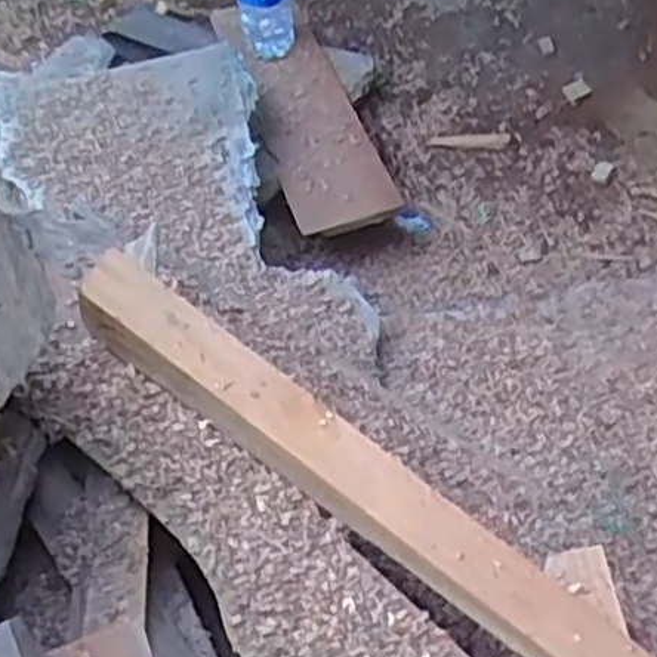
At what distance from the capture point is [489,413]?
1138mm

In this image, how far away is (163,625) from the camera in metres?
0.810

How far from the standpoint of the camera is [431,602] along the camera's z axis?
34.60 inches

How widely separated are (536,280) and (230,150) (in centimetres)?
49.0

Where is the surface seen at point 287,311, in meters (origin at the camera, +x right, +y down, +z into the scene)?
(-0.051, -0.021, 1.168)

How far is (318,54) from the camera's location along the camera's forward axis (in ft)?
5.185

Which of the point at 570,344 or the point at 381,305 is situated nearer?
the point at 570,344

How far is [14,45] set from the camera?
68.67 inches

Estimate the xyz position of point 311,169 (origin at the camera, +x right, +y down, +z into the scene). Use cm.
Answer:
(-2.5, -23.6, 138.9)

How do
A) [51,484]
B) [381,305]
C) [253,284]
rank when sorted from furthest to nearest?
[381,305]
[253,284]
[51,484]

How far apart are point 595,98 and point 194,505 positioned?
1.168m

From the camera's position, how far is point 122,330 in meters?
0.735

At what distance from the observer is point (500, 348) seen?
120.9 cm

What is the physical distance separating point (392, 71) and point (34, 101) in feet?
2.045

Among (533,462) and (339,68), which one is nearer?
(533,462)

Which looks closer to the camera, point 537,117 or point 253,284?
point 253,284

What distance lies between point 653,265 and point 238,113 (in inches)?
25.91

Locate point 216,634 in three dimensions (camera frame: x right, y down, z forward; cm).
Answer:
(-10.2, 27.9, 86.7)

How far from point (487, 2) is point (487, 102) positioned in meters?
0.269

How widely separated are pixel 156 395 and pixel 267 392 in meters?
0.096

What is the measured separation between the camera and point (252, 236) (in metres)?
1.237

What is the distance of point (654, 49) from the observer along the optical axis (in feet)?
5.369

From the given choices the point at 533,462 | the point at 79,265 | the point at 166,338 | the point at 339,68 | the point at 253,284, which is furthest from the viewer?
the point at 339,68
